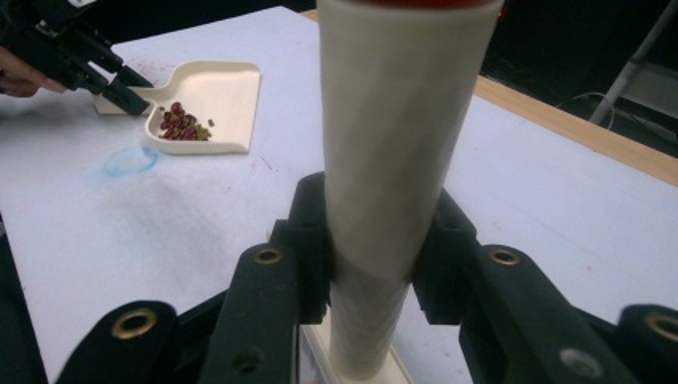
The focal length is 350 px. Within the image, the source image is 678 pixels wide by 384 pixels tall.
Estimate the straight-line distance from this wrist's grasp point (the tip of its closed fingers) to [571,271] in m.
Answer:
0.239

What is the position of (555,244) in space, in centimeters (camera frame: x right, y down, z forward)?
(18.0, 4.3, 28.6)

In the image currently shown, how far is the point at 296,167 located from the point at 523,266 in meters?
0.289

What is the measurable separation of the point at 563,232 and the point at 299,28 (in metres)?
0.513

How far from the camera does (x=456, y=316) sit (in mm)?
82

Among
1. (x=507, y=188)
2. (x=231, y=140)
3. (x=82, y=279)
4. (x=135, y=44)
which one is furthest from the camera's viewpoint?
(x=135, y=44)

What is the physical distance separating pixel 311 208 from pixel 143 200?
10.79 inches

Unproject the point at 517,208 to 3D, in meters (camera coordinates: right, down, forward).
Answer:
(0.162, 0.015, 0.313)

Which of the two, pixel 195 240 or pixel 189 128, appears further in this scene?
pixel 189 128

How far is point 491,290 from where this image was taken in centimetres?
6.3

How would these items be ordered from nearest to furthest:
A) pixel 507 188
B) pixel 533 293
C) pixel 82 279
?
pixel 533 293 → pixel 82 279 → pixel 507 188

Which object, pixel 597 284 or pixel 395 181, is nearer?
pixel 395 181

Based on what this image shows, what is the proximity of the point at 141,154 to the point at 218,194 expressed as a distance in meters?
0.104

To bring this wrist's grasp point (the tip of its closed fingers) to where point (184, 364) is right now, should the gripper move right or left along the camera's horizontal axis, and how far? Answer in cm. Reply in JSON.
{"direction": "left", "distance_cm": 3.6}

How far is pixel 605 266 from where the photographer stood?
272 millimetres

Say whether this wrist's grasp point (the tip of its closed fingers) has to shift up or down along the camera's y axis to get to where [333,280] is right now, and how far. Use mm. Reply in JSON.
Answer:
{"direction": "down", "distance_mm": 17}

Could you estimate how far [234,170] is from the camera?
33.7 centimetres

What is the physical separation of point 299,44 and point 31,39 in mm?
341

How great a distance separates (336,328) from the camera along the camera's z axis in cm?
11.4

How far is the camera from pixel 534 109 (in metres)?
0.474

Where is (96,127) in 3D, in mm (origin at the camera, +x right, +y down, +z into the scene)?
(-264, -70, 376)

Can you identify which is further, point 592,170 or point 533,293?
point 592,170

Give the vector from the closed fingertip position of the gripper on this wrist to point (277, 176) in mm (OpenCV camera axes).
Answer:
(-67, -21, 221)

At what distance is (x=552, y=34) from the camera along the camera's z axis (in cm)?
160.6

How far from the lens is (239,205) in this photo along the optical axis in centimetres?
30.5

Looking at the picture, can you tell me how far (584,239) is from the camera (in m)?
0.291

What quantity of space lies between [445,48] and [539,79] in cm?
202.9
